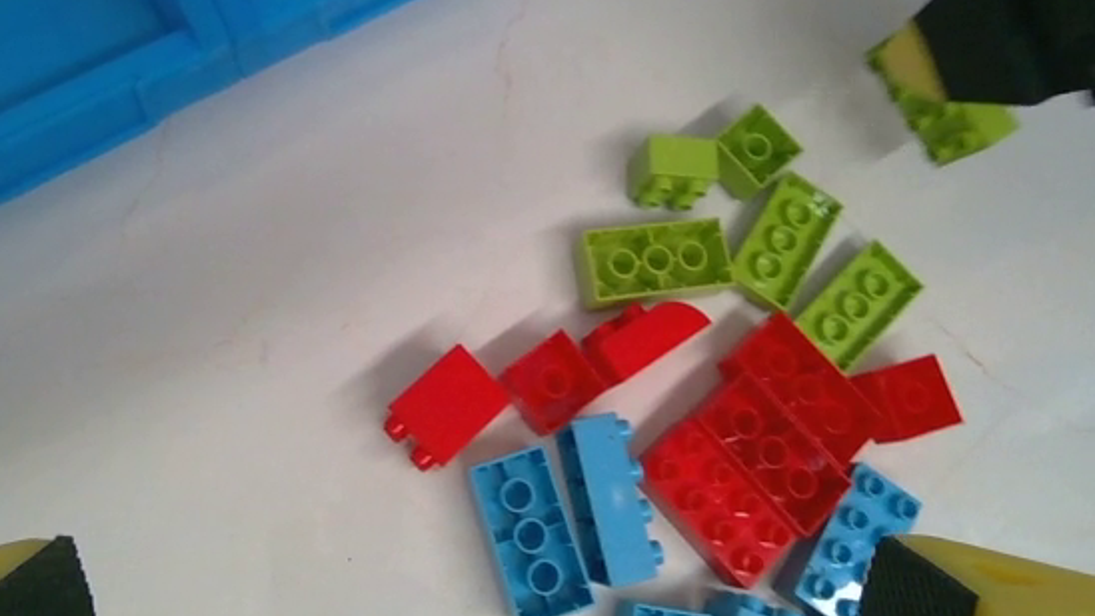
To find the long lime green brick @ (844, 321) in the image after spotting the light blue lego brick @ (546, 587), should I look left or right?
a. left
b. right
b. right
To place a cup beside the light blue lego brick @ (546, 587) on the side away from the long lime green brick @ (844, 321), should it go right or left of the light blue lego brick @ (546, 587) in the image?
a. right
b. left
b. left
